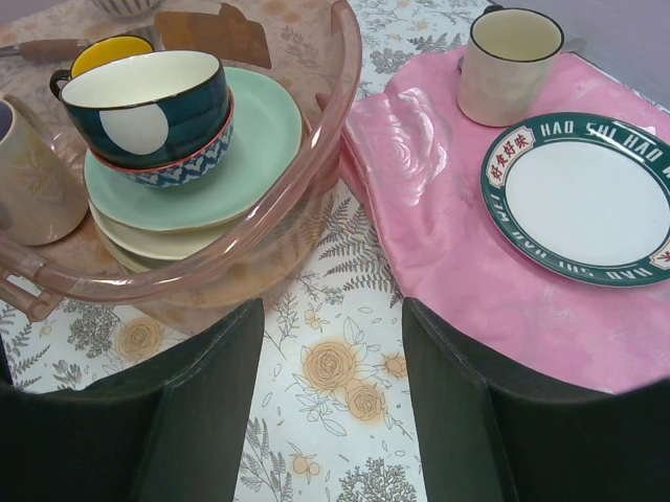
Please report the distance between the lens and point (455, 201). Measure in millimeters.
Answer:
382 millimeters
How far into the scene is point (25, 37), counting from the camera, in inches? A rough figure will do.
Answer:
24 inches
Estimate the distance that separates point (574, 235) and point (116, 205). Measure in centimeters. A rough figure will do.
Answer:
40 centimeters
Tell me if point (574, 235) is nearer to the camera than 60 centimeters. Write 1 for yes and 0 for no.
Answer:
1
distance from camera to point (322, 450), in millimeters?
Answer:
309 millimeters
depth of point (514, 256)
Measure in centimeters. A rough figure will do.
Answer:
37 centimeters
